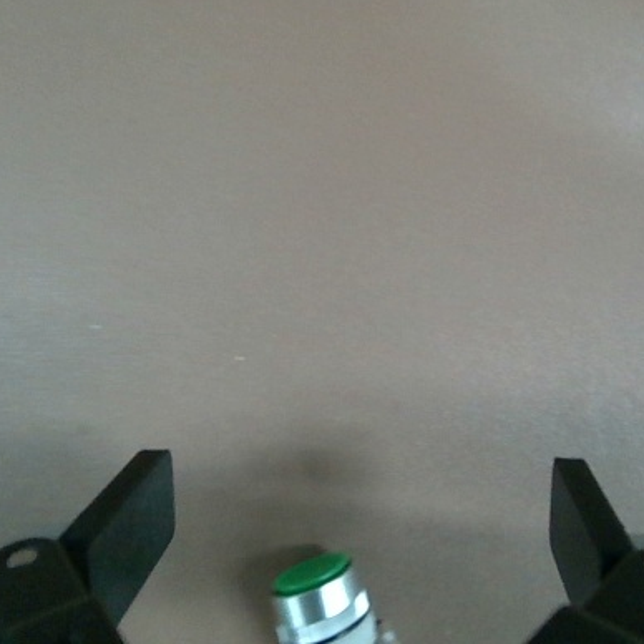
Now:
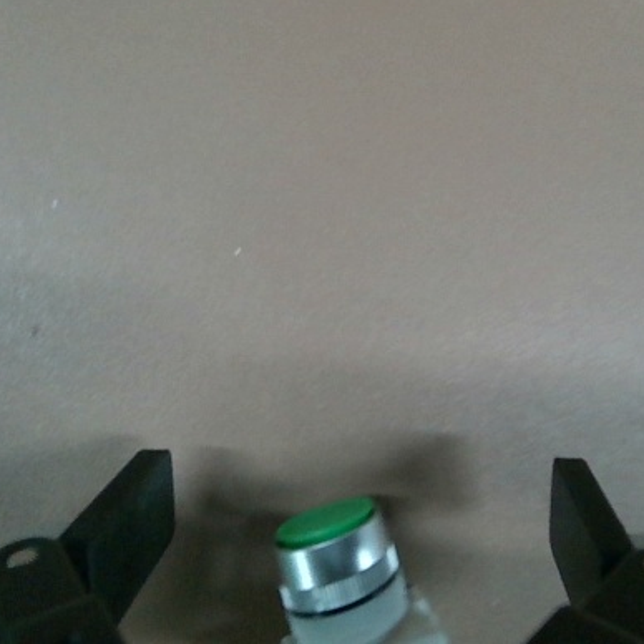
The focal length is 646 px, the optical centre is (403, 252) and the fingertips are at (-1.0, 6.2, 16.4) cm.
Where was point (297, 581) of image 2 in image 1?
[289, 621]
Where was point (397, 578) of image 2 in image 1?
[367, 617]
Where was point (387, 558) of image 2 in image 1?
[358, 602]
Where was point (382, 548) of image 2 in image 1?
[353, 595]
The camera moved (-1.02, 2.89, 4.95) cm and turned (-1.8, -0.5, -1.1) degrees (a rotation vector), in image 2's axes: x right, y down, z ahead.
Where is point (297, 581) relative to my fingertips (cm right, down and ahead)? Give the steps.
Match in image 1: (289, 621)
Lens distortion: small, but there's too little parallax to triangulate reliably
Estimated depth ≈ 14.0 cm
Right of the camera = (x - centre x) * depth / focal length = (297 - 403) * 14.0 / 646 = -2.3 cm
Down from the camera = (y - centre y) * depth / focal length = (581 - 252) * 14.0 / 646 = 7.1 cm
Offset = (right, down, depth) - fingertips = (-2.3, 7.1, 14.0) - (-1.0, 6.2, 16.4) = (-1.3, 0.9, -2.4) cm
Would the fingertips close on that exact spot? maybe
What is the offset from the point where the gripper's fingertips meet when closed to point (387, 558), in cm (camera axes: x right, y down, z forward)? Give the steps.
Match in image 1: (358, 602)
Lens distortion: small
With the camera's turn undone = (358, 602) rotated by (1.8, 0.5, 1.1) degrees = (358, 575)
Disparity in x = 358 - 387 = -29 px
Pixels from centre = 358 - 403 = -45 px
Depth = (focal length * move right - pixels from centre * move ahead) / disparity = (646 * (-1.02) - (-45) * 4.95) / (-29) = (-658.92 - (-222.75)) / (-29) = -436.17 / (-29) = 15.0 cm
Right of the camera = (x - centre x) * depth / focal length = (387 - 403) * 15.0 / 646 = -0.4 cm
Down from the camera = (y - centre y) * depth / focal length = (558 - 252) * 15.0 / 646 = 7.1 cm
Offset = (right, down, depth) - fingertips = (-0.4, 7.1, 15.0) - (-1.0, 6.2, 16.4) = (0.6, 0.9, -1.4) cm
Would the fingertips close on that exact spot? yes
